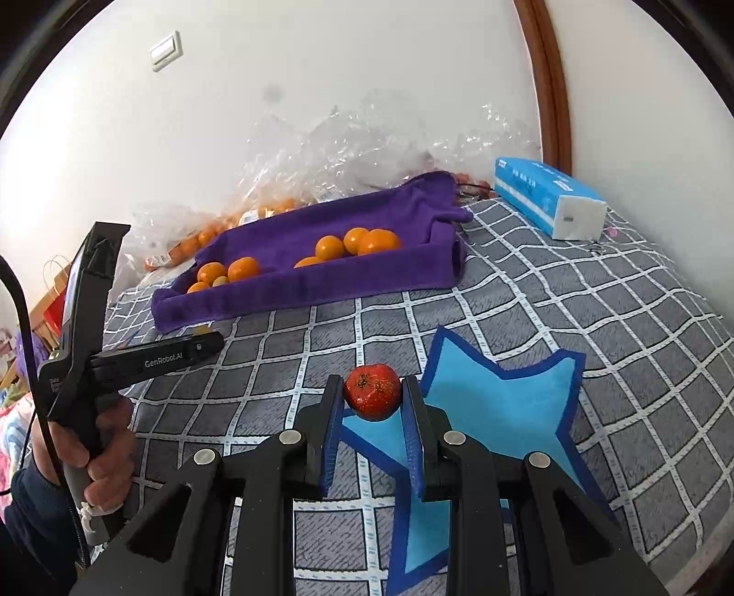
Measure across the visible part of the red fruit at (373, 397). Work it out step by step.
Physical size ~ 2.3 cm
Edge pixels: (369, 365), (377, 421)
Apparent size = sqrt((377 - 369)**2 + (421 - 365)**2) = 57 px
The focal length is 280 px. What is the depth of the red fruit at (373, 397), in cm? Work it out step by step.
Depth = focal length * physical size / apparent size = 280 * 2.3 / 57 = 11.3 cm
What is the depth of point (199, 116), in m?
0.414
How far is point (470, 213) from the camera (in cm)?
27.8
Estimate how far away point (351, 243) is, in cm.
29.4
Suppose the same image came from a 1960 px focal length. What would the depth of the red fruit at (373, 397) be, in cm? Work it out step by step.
Depth = focal length * physical size / apparent size = 1960 * 2.3 / 57 = 79.1 cm
